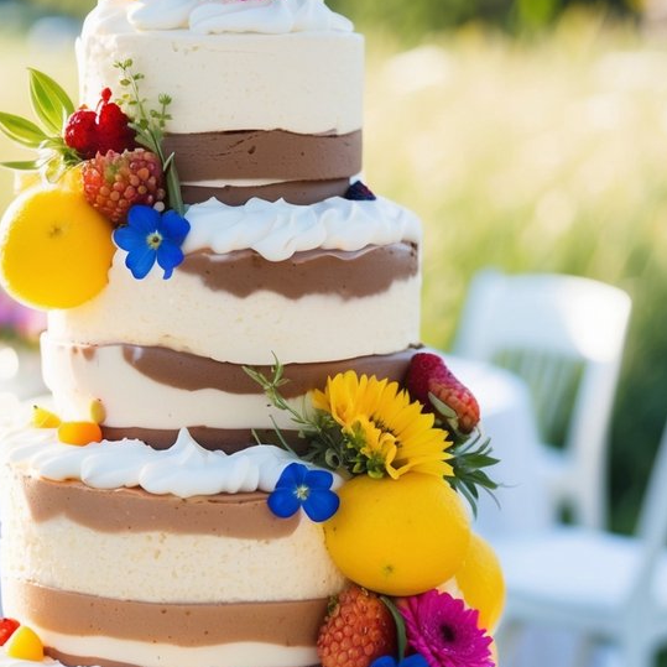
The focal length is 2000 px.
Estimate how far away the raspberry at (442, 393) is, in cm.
239.3
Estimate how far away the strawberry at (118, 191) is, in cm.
227.7
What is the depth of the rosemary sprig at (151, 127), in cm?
229.7
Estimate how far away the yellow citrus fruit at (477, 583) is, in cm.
243.6
